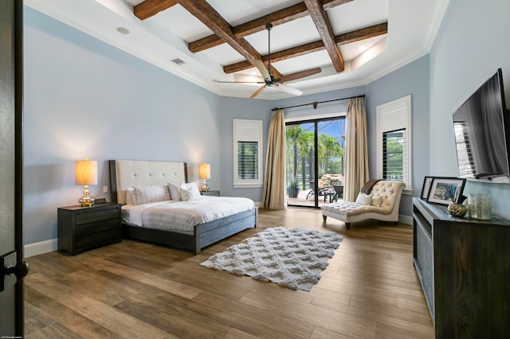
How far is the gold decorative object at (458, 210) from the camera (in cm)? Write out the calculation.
Opposite edges: (447, 210), (467, 210)
Real size ~ 13.6 cm
Size in the image = 467 - 447 = 20 px
Focal length ~ 240 px
Depth = focal length * real size / size in the image = 240 * 13.6 / 20 = 163.2 cm
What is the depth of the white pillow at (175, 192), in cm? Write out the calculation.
Opposite edges: (174, 183), (174, 200)
Real size ~ 33.2 cm
Size in the image = 200 - 183 = 17 px
Depth = focal length * real size / size in the image = 240 * 33.2 / 17 = 468.7 cm
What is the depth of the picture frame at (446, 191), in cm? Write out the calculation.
Opposite edges: (428, 191), (463, 191)
Real size ~ 33.0 cm
Size in the image = 463 - 428 = 35 px
Depth = focal length * real size / size in the image = 240 * 33.0 / 35 = 226.3 cm
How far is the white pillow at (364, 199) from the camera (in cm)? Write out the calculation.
Opposite edges: (357, 197), (371, 200)
Real size ~ 31.3 cm
Size in the image = sqrt((371 - 357)**2 + (200 - 197)**2) = 14 px
Depth = focal length * real size / size in the image = 240 * 31.3 / 14 = 536.6 cm
